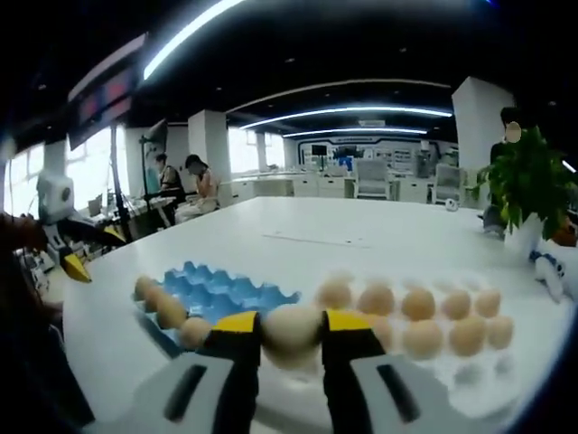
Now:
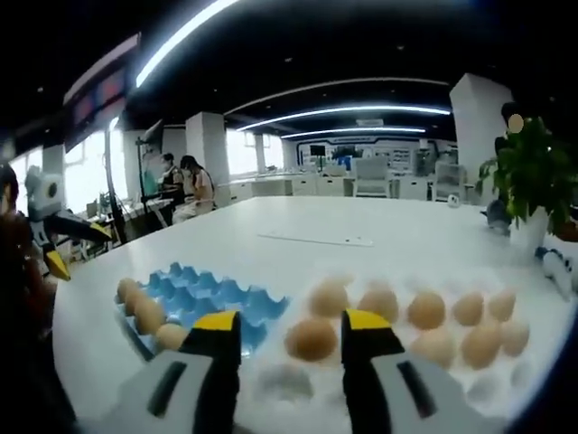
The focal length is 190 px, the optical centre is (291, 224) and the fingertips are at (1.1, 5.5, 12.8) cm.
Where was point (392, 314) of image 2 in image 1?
[387, 307]
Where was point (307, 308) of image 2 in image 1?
[315, 303]
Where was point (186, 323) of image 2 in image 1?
[208, 317]
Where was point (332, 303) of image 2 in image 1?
[337, 298]
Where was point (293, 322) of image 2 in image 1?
[304, 313]
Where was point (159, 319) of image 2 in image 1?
[182, 314]
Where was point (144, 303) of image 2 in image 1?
[165, 300]
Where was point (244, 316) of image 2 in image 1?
[261, 313]
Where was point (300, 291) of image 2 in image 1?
[308, 287]
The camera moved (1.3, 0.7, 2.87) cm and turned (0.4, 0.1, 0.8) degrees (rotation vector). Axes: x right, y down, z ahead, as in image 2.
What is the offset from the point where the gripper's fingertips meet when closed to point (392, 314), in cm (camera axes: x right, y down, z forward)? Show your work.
In image 1: (387, 307)
Lens distortion: too large to triangulate
Depth by eye ≈ 13.8 cm
Right of the camera ≈ 9.0 cm
Down from the camera ≈ 8.0 cm
Offset = (right, down, depth) − fingertips = (9.0, 8.0, 13.8) − (1.1, 5.5, 12.8) = (7.9, 2.5, 1.0) cm
If I closed now, would that point be between the fingertips? no
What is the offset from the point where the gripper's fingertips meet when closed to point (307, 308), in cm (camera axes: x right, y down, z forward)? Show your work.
In image 1: (315, 303)
Lens distortion: small
Corrected for the turn = (315, 303) rotated by (-0.4, -0.1, -0.8) degrees = (316, 304)
Disparity in x = 316 − 307 = 9 px, too small to triangulate
Depth by eye ≈ 17.5 cm
Right of the camera ≈ 1.6 cm
Down from the camera ≈ 8.4 cm
Offset = (right, down, depth) − fingertips = (1.6, 8.4, 17.5) − (1.1, 5.5, 12.8) = (0.5, 2.9, 4.7) cm
If I closed now, would that point be between the fingertips? no
